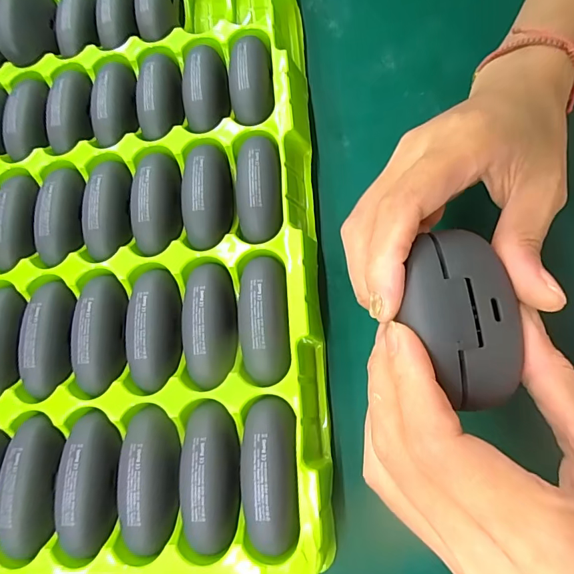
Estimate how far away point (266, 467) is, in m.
0.182
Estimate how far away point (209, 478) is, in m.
0.185
